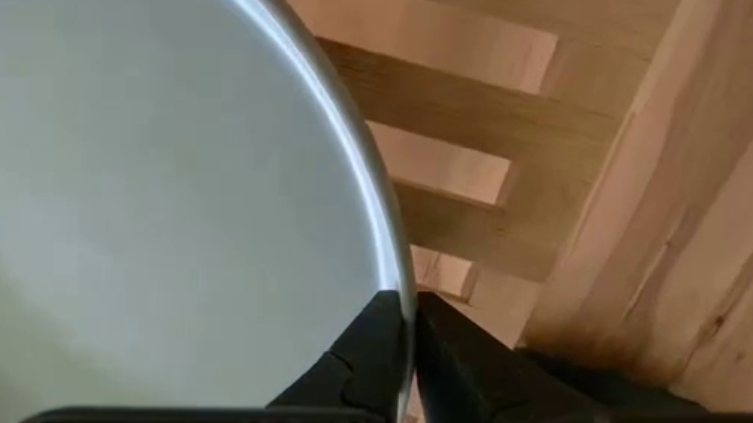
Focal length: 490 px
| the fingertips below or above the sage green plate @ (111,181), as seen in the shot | below |
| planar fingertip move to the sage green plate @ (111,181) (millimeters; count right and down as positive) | (-77, -24) |
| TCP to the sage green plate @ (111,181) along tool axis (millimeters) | 26 |
